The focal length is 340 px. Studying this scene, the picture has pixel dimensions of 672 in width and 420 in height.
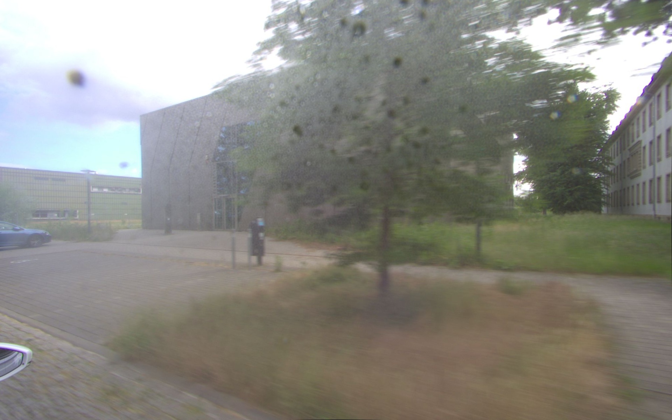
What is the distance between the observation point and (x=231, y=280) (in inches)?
324

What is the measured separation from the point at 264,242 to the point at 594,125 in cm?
809

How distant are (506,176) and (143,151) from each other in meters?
32.9

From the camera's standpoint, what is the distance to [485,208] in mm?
4574

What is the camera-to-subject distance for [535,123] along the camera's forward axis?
350 cm

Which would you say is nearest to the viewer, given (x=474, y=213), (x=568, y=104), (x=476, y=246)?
(x=568, y=104)

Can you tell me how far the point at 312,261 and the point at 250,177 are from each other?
4209 centimetres

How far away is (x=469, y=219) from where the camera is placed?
18.0 feet

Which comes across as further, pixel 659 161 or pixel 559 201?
pixel 559 201

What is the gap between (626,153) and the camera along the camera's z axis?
144 feet

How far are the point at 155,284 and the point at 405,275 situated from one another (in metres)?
5.73

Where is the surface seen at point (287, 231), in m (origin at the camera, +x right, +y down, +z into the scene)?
(-2.67, 0.80, 18.59)

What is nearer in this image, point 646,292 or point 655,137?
point 646,292

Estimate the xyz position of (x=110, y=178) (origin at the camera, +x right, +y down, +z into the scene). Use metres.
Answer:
(-51.34, -8.35, 78.06)

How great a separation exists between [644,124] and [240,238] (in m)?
41.2

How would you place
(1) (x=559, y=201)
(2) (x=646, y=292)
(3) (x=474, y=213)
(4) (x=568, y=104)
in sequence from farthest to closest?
(1) (x=559, y=201) > (2) (x=646, y=292) > (3) (x=474, y=213) > (4) (x=568, y=104)

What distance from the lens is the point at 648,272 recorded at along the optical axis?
23.7 feet

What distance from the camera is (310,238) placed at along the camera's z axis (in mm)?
16143

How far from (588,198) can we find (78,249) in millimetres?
47605

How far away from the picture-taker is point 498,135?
3.34m

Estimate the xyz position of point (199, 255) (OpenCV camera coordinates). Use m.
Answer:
(-5.01, 1.38, 12.54)

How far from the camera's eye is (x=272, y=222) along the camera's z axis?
22.6 m

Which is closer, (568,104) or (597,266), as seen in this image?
(568,104)
